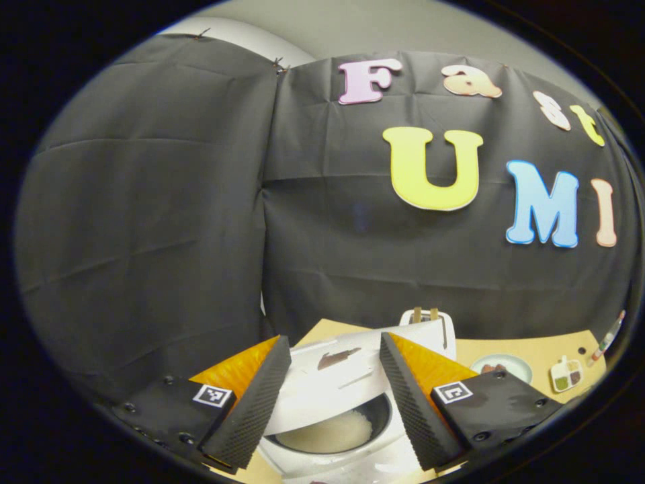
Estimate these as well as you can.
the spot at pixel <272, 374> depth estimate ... 0.104 meters.
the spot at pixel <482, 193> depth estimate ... 0.534 meters.
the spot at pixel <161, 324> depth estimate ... 0.566 meters.
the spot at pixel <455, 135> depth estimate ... 0.545 meters.
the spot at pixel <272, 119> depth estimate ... 0.921 meters.
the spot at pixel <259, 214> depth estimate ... 0.955 meters.
